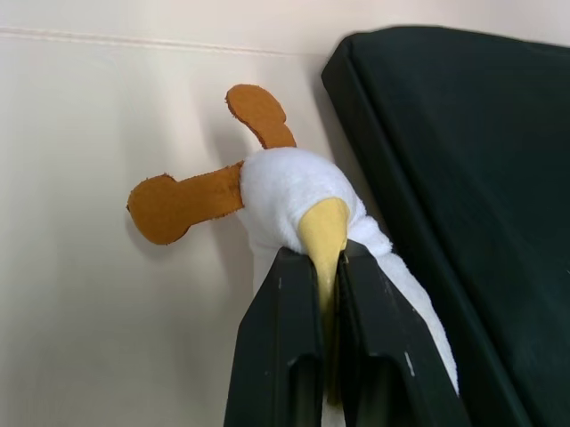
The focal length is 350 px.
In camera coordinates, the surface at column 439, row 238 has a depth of twelve centimetres.
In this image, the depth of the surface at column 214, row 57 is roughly eighteen centimetres.
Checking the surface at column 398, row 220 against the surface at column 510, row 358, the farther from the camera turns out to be the surface at column 398, row 220.
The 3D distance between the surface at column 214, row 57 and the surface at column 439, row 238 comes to fourteen centimetres.
